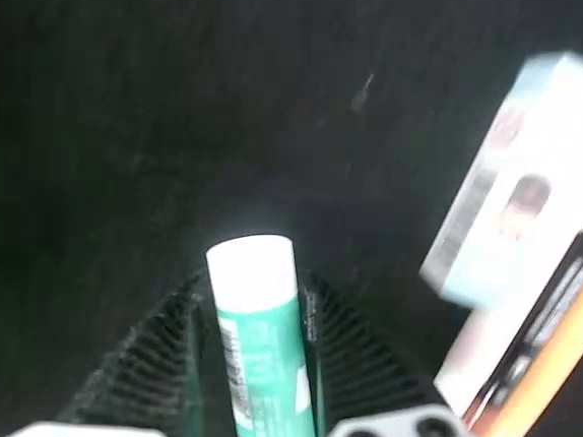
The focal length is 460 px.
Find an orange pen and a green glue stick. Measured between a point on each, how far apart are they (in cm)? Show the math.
Orange pen: at (556, 356), depth: about 12.6 cm
Green glue stick: at (258, 340), depth: about 11.6 cm
Gap across the image: about 8.1 cm
Depth gap = 12.6 - 11.6 = 1.0 cm
Total distance = sqrt(gap across the image^2 + depth gap^2) = sqrt(8.1^2 + 1.0^2) = 8.2 cm
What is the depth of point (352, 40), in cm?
11.0
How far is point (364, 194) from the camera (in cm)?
12.2
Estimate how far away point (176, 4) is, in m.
0.108
